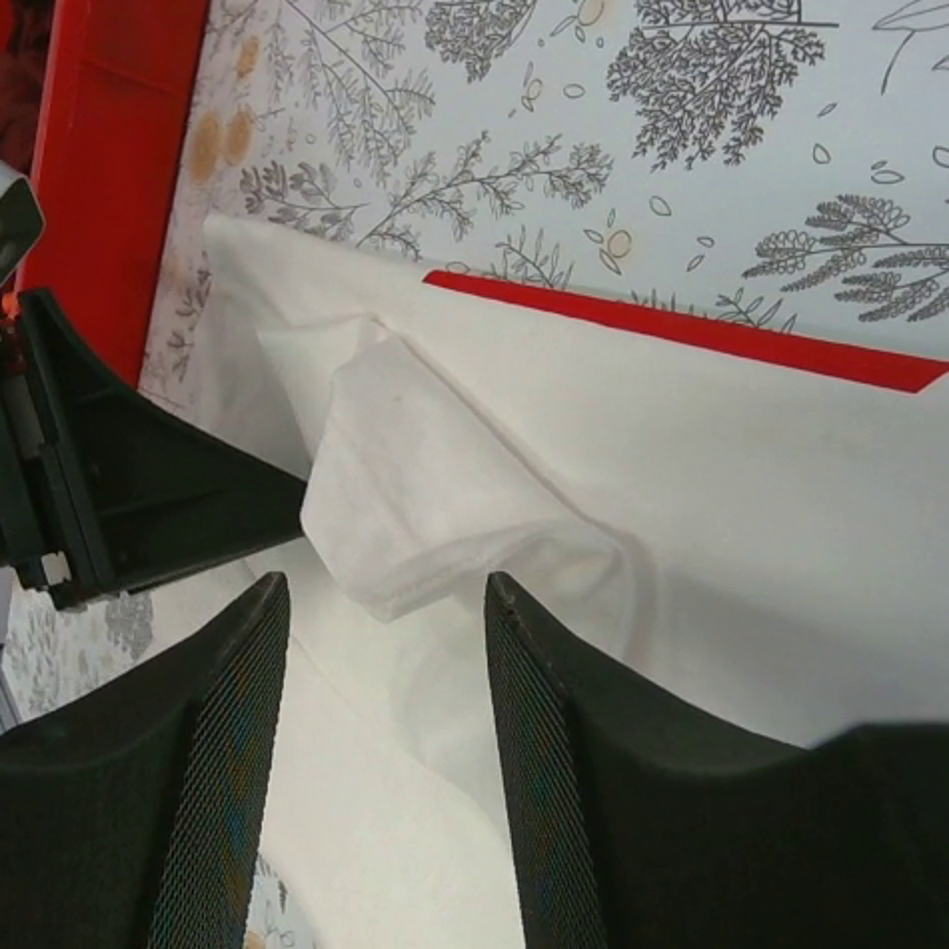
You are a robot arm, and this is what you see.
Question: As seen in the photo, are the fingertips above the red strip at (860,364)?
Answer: no

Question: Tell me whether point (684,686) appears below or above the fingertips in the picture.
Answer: below

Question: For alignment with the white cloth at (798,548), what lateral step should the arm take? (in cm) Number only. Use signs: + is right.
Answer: 8.6

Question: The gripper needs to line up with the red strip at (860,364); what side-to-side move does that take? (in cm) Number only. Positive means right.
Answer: 9.4

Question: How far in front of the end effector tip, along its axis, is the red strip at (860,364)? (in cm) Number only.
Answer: 3.7

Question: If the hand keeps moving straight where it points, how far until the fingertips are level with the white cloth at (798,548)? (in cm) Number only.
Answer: 1.4

